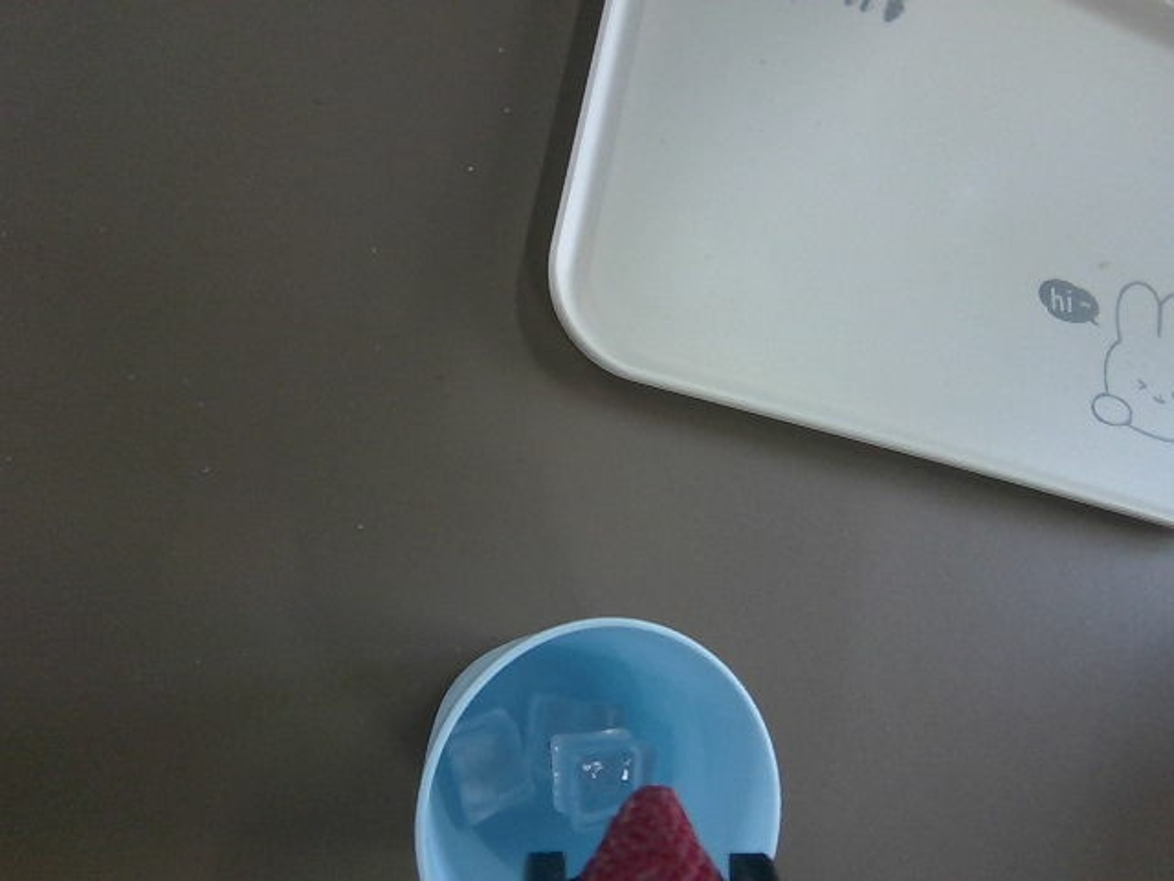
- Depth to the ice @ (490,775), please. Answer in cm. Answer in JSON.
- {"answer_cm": 24.1}
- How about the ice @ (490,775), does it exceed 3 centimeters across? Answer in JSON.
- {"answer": false}
